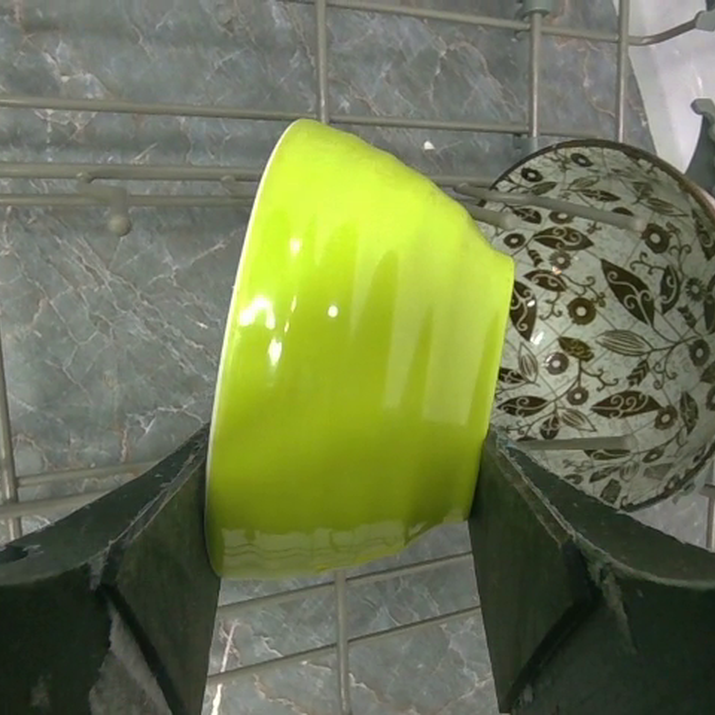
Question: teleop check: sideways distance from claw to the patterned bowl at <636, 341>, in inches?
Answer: right 4.1 inches

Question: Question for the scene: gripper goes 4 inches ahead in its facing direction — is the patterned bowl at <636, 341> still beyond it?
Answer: no

